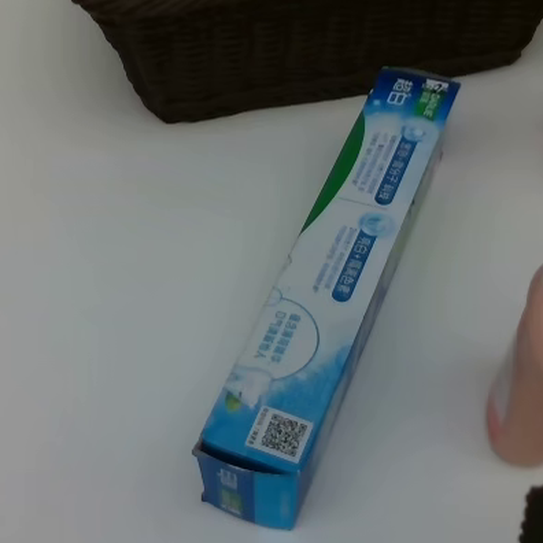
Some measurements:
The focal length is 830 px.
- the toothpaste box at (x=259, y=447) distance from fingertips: 19 cm
